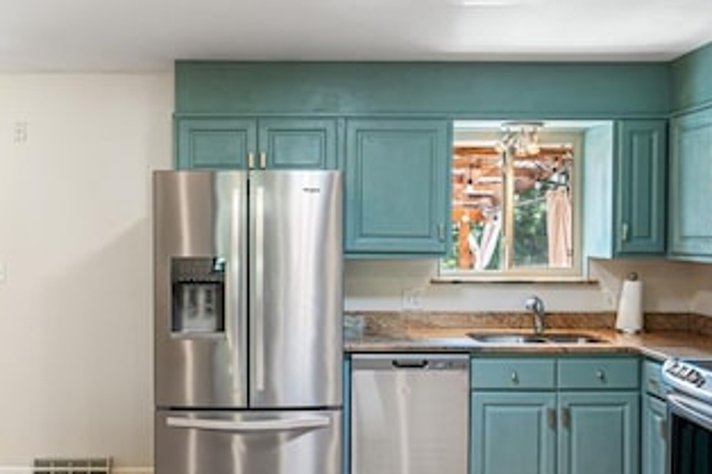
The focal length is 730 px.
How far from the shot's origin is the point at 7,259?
3988mm

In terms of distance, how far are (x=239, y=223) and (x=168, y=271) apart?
0.39m

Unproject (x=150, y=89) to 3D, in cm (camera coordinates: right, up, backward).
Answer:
(-118, 84, -406)

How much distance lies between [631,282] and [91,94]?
318cm

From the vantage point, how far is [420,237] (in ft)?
12.8

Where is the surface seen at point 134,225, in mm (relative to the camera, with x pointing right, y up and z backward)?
(-1275, 66, -4078)

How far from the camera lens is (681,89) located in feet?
12.9

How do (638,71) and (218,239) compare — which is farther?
(638,71)

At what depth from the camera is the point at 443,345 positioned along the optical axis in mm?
3666

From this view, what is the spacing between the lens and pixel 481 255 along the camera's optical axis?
173 inches

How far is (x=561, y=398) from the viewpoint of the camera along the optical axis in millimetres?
3715

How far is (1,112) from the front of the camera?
3.96m

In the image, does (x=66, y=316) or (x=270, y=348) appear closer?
(x=270, y=348)

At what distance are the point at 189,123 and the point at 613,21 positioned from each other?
2003 mm

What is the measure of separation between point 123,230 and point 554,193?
8.22ft

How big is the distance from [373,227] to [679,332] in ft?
6.03

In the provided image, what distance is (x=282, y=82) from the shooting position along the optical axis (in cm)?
374

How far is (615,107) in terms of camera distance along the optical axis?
401 centimetres

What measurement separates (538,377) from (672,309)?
116 cm

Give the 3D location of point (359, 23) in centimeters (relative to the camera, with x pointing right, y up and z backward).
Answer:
(0, 91, -314)
